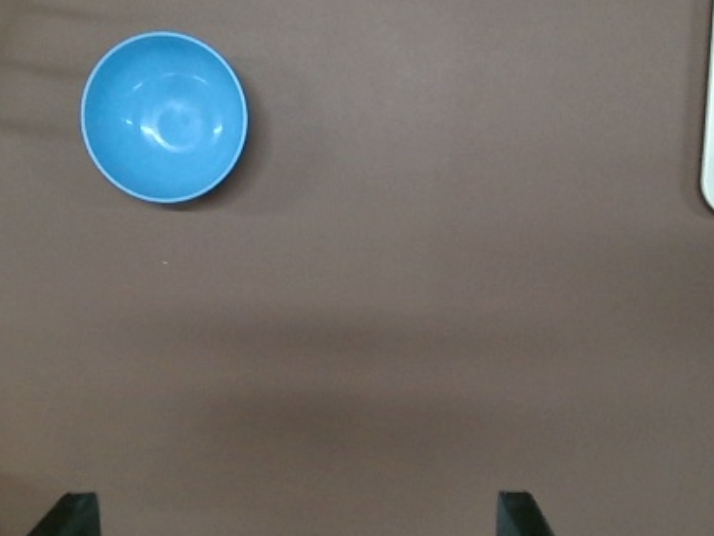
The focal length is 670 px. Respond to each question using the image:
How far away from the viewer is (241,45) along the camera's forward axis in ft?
1.876

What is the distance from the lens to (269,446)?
2.041 ft

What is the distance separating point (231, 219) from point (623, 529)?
1.510ft

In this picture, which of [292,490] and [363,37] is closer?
[363,37]

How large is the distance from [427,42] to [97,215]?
0.327 m

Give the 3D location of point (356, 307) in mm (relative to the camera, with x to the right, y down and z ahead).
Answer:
(-1, 35, 603)

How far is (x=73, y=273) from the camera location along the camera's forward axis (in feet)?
1.971

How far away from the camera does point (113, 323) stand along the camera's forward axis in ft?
1.992

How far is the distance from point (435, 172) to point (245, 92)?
18.0 centimetres

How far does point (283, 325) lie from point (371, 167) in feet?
0.530

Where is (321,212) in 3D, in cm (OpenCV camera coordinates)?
(-3.2, -4.9, 59.2)

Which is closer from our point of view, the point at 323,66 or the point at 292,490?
the point at 323,66

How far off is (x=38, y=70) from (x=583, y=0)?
474 millimetres

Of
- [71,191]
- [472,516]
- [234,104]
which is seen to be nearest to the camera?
[234,104]

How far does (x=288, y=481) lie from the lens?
24.67 inches

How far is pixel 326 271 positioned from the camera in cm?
59.9

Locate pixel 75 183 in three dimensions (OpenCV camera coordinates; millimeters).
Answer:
(-251, -76, 589)

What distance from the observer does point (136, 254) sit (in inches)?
23.54

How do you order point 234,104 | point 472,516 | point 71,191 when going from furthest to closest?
point 472,516
point 71,191
point 234,104

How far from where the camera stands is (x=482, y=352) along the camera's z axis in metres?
0.608

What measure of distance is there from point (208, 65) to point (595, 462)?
490 mm

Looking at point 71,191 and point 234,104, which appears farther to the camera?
point 71,191

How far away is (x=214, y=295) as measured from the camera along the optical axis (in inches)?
23.73
